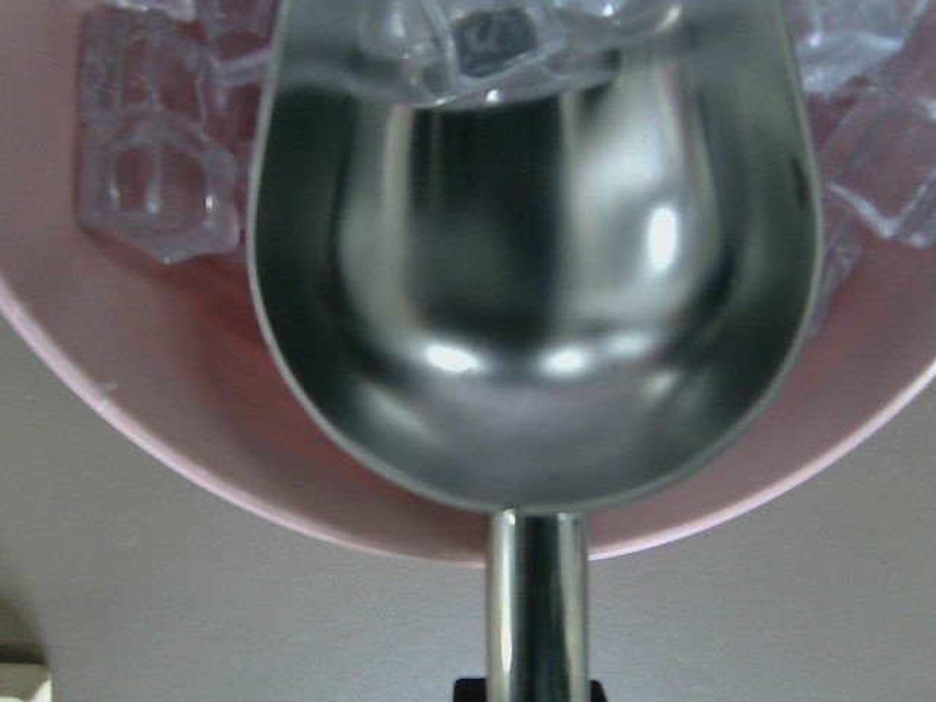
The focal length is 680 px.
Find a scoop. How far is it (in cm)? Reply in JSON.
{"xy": [537, 303], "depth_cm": 12.8}
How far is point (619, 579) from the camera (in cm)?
24.3
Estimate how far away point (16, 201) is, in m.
0.120
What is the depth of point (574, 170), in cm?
13.5
